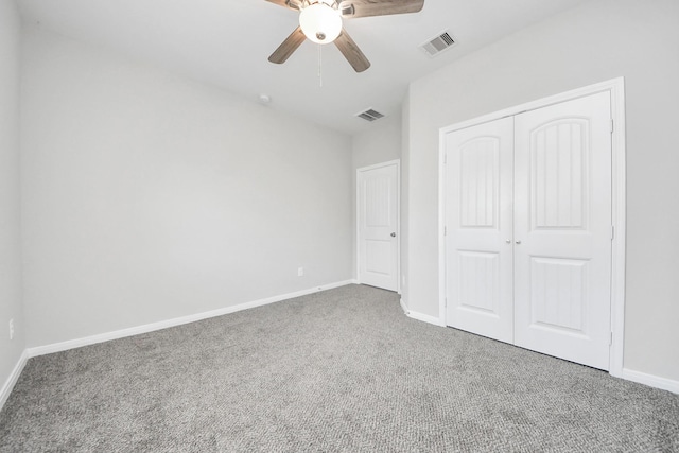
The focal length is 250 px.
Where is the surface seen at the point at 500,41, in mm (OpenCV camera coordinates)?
(1432, -1645, 2246)

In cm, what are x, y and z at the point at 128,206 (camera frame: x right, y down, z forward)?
(-205, -20, 246)

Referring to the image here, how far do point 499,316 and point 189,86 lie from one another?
3.98m

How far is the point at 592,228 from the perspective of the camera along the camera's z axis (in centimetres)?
185

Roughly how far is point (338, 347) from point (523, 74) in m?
2.82

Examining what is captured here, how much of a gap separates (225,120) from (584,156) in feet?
11.6

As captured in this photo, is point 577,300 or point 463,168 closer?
point 577,300

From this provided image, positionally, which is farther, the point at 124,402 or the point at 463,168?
the point at 463,168

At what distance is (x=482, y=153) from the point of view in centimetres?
239

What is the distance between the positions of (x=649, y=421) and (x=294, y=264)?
11.2ft

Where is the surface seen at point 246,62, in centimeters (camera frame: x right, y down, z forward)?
(-94, -167, 255)

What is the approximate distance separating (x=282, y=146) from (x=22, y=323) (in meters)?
3.05

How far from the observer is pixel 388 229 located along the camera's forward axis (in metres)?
4.10

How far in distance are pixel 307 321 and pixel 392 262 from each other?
181 cm

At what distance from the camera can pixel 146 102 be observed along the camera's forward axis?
8.41 feet

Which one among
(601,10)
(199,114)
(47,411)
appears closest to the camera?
(47,411)

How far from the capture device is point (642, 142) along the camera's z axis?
1671 millimetres

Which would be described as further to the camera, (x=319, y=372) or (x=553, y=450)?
(x=319, y=372)

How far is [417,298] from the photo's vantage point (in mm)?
2863

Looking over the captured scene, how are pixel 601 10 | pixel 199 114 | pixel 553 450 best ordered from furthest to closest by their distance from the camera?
1. pixel 199 114
2. pixel 601 10
3. pixel 553 450

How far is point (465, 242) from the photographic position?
2508 mm

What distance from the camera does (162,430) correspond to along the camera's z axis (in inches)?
51.4

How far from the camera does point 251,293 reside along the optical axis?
132 inches
